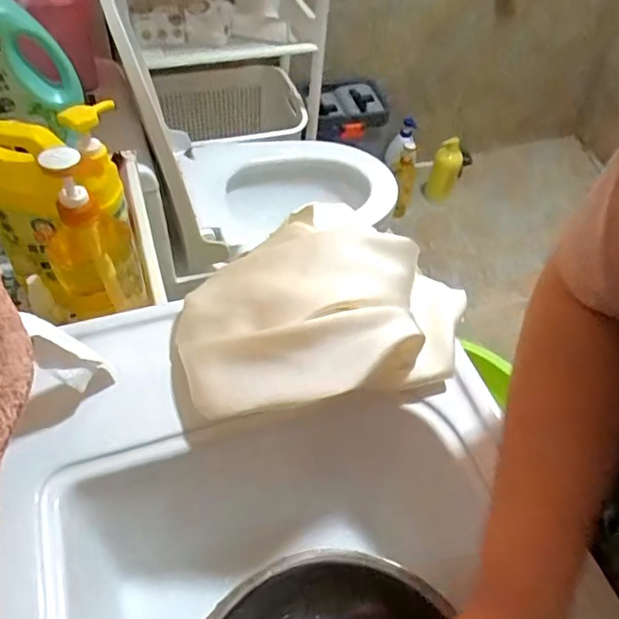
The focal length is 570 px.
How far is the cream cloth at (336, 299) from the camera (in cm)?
47.4
